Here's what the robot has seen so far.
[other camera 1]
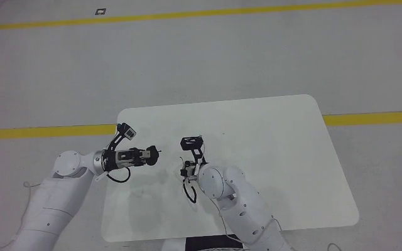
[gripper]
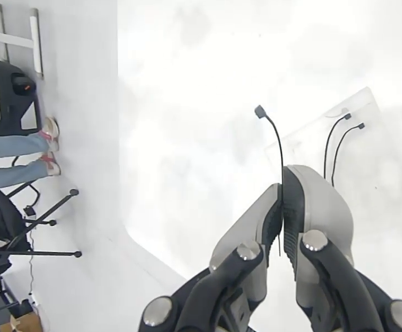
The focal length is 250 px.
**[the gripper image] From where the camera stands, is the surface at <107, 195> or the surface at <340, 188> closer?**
surface at <340, 188>

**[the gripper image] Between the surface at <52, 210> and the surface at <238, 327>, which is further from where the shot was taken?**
surface at <52, 210>

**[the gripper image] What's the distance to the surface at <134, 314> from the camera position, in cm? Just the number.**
223

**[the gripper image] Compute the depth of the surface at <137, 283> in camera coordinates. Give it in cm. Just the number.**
211

